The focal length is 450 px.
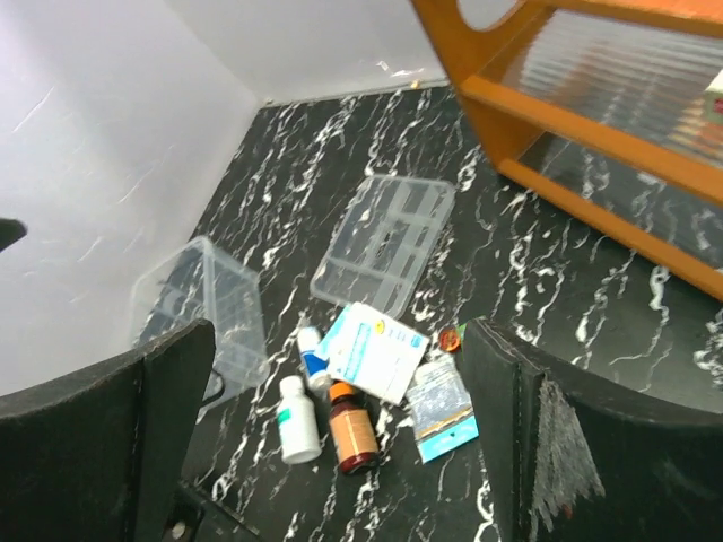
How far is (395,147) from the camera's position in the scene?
0.708 meters

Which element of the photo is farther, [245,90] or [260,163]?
[245,90]

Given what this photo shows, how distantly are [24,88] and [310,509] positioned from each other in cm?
75.7

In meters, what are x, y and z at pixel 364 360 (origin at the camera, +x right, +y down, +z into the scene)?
(0.002, 0.100, 0.520)

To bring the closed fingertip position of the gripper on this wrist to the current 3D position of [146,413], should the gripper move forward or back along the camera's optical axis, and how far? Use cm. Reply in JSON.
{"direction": "back", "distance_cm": 5.2}

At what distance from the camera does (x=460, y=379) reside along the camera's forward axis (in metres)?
0.480

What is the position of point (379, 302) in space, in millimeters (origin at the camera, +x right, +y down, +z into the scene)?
(22, 35, 582)

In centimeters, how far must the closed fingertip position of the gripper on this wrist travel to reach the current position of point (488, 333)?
5.0

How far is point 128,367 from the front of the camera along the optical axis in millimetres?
94

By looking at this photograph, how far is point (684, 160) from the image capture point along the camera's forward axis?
0.308 m

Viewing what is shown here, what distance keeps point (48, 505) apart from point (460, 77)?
1.561 ft

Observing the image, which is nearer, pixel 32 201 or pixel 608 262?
pixel 608 262

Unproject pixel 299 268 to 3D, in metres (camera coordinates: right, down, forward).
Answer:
(-0.098, -0.011, 0.700)

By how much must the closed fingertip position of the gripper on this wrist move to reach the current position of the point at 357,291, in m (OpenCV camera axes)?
(0.002, 0.006, 0.469)

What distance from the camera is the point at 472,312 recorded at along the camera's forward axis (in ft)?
1.695

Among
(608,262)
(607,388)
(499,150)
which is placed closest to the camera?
(607,388)

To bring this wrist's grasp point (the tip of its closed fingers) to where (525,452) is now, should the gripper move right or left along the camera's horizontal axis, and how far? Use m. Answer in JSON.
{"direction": "right", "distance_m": 0.044}

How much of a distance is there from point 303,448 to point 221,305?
225mm

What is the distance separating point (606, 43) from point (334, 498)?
0.540 metres

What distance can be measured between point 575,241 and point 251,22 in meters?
0.682

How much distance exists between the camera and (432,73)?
0.738 metres

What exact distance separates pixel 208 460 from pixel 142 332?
0.226 metres

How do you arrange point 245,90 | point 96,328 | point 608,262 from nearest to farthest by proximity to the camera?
point 608,262, point 96,328, point 245,90

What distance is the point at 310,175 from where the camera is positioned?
2.596 ft

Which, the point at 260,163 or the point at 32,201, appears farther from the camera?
the point at 260,163

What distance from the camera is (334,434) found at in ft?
1.616

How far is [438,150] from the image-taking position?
0.657 m
